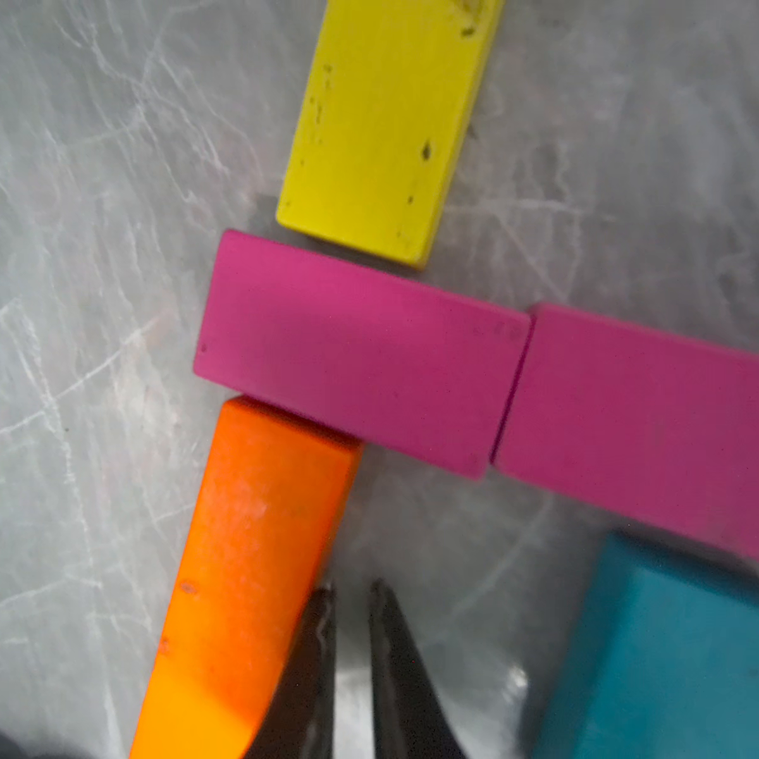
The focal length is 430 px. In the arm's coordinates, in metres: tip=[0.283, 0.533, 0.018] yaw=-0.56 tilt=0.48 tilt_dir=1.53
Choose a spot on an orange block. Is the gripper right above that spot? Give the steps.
Orange block: at (253, 577)
Spot straight below the gripper: (341, 607)
Offset right in the image ≈ -0.015 m
Offset up in the image ≈ 0.012 m
Image right, in the arm's axes = (cos(yaw), sin(yaw)) = (cos(-0.56), sin(-0.56)) = (0.847, -0.531)
Image up, in the arm's axes = (-sin(yaw), cos(yaw)) = (0.531, 0.847)
Move = offset right × image right + offset up × image up = -0.015 × (0.847, -0.531) + 0.012 × (0.531, 0.847) = (-0.006, 0.018) m
New position = tip + move = (0.283, 0.533) + (-0.006, 0.018) = (0.277, 0.551) m
Distance to move = √((-0.006)² + 0.018²) = 0.019 m
Lined up (within 0.02 m)? 0.019 < 0.02, so yes
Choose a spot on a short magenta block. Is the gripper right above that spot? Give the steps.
Short magenta block: at (357, 355)
Spot straight below the gripper: (341, 607)
Offset right in the image ≈ 0.006 m
Offset up in the image ≈ 0.054 m
Image right, in the arm's axes = (cos(yaw), sin(yaw)) = (cos(-0.56), sin(-0.56)) = (0.847, -0.531)
Image up, in the arm's axes = (-sin(yaw), cos(yaw)) = (0.531, 0.847)
Move = offset right × image right + offset up × image up = 0.006 × (0.847, -0.531) + 0.054 × (0.531, 0.847) = (0.034, 0.043) m
New position = tip + move = (0.283, 0.533) + (0.034, 0.043) = (0.317, 0.576) m
Distance to move = √(0.034² + 0.043²) = 0.055 m
Lined up (within 0.02 m)? 0.055 ≥ 0.02, so no
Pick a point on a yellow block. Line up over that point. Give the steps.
Yellow block: at (386, 124)
Spot straight below the gripper: (341, 607)
Offset right in the image ≈ 0.011 m
Offset up in the image ≈ 0.091 m
Image right, in the arm's axes = (cos(yaw), sin(yaw)) = (cos(-0.56), sin(-0.56)) = (0.847, -0.531)
Image up, in the arm's axes = (-sin(yaw), cos(yaw)) = (0.531, 0.847)
Move = offset right × image right + offset up × image up = 0.011 × (0.847, -0.531) + 0.091 × (0.531, 0.847) = (0.058, 0.071) m
New position = tip + move = (0.283, 0.533) + (0.058, 0.071) = (0.341, 0.604) m
Distance to move = √(0.058² + 0.071²) = 0.092 m
Lined up before moving (within 0.02 m)? 0.092 ≥ 0.02, so no
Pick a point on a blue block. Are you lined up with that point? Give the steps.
Blue block: at (680, 656)
Spot straight below the gripper: (341, 607)
Offset right in the image ≈ 0.060 m
Offset up in the image ≈ 0.008 m (measured in the arm's xy plane; from this camera angle, the point appears below the landing spot)
Image right, in the arm's axes = (cos(yaw), sin(yaw)) = (cos(-0.56), sin(-0.56)) = (0.847, -0.531)
Image up, in the arm's axes = (-sin(yaw), cos(yaw)) = (0.531, 0.847)
Move = offset right × image right + offset up × image up = 0.060 × (0.847, -0.531) + 0.008 × (0.531, 0.847) = (0.055, -0.025) m
New position = tip + move = (0.283, 0.533) + (0.055, -0.025) = (0.338, 0.508) m
Distance to move = √(0.055² + (-0.025)²) = 0.060 m
Lined up (within 0.02 m)? 0.060 ≥ 0.02, so no
